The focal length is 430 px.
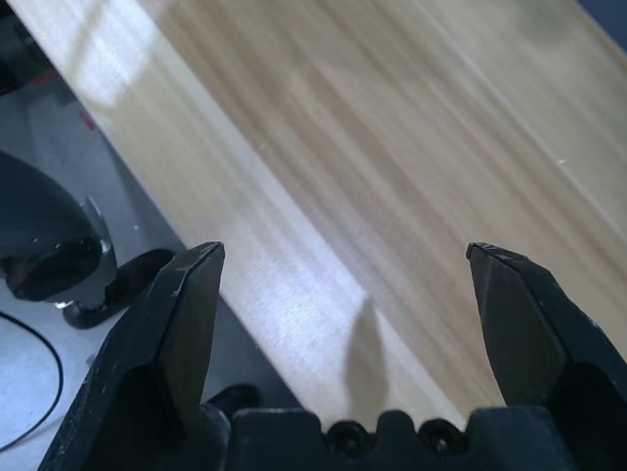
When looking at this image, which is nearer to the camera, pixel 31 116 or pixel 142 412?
pixel 142 412

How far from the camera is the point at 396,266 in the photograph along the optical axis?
0.20m

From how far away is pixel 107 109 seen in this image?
0.658ft

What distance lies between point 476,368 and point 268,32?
0.654ft

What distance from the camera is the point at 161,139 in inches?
7.89

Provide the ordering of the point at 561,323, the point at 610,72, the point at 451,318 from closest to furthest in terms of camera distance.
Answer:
the point at 561,323 → the point at 451,318 → the point at 610,72

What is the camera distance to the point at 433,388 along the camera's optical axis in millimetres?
191

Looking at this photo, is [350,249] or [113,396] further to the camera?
[350,249]

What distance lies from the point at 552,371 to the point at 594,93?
0.24 m

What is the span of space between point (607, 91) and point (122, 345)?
0.29 metres

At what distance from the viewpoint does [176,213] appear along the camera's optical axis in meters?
0.19

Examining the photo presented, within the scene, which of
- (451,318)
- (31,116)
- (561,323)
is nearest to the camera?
(561,323)

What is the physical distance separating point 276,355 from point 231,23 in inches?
6.77

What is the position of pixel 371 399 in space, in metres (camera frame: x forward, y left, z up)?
(0.186, -0.025, -0.071)

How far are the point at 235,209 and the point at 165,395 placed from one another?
0.13m

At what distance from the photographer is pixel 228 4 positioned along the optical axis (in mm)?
229

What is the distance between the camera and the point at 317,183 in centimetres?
20.9

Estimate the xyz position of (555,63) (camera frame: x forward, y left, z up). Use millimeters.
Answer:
(255, -145, 104)

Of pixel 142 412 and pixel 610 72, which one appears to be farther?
pixel 610 72

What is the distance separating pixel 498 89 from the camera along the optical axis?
243mm

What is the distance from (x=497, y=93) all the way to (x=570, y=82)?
50mm

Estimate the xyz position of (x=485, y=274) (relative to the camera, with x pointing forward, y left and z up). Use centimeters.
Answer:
(11.6, -4.7, -1.0)

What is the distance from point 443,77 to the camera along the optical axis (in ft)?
0.79
